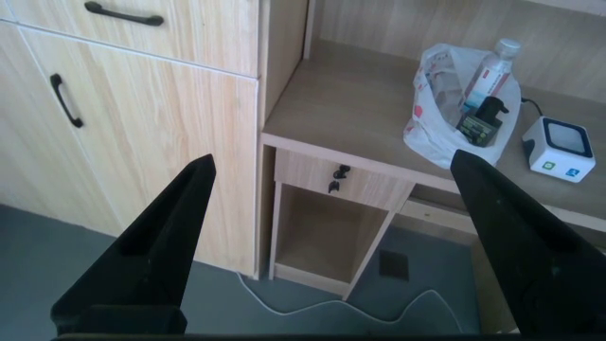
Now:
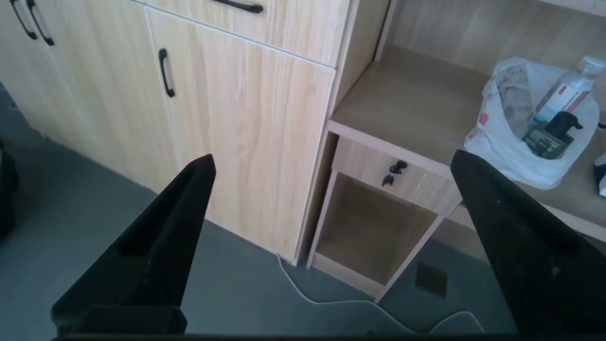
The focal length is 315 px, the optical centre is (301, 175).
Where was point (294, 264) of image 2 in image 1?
[255, 278]
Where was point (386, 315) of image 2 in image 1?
[356, 311]
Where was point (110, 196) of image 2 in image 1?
[32, 243]
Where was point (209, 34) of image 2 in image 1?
[107, 53]
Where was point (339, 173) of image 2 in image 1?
[283, 185]
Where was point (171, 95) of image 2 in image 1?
[79, 125]
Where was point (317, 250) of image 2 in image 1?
[277, 261]
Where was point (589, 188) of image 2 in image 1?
[521, 165]
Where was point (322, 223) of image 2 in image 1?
[276, 234]
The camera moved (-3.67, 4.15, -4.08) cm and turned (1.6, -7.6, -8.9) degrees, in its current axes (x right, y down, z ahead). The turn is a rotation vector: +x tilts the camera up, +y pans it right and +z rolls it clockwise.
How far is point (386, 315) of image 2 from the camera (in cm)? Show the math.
Match in image 1: (356, 311)
Lens distortion: small
Without the rotation = (356, 311) rotated by (-1.6, 7.6, 8.9) degrees = (378, 336)
Disparity in y = 336 − 315 = 21 px
Pixels from centre = 336 − 175 = 161 px
Depth = (focal length × move down − pixels from centre × move ahead) ÷ disparity = (315 × 4.15 − 161 × (-4.08)) ÷ 21 = (1307.25 − (-656.88)) ÷ 21 = 1964.13 ÷ 21 = 93.5 cm
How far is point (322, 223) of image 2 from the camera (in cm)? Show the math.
Match in image 1: (276, 234)
Lens distortion: small
Without the rotation = (276, 234) rotated by (-1.6, 7.6, 8.9) degrees = (308, 242)
Disparity in y = 242 − 223 = 19 px
Pixels from centre = 242 − 175 = 67 px
Depth = (focal length × move down − pixels from centre × move ahead) ÷ disparity = (315 × 4.15 − 67 × (-4.08)) ÷ 19 = (1307.25 − (-273.36)) ÷ 19 = 1580.61 ÷ 19 = 83.2 cm
